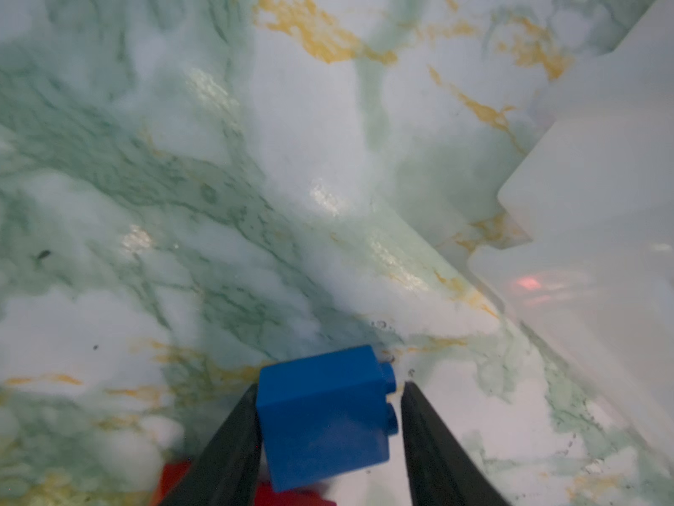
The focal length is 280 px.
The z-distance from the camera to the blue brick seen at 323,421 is 9 cm.
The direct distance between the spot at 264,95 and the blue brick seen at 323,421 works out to 9 cm.
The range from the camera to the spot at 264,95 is 7 cm.
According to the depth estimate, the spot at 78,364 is 9 cm from the camera.
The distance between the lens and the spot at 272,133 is 8 cm.
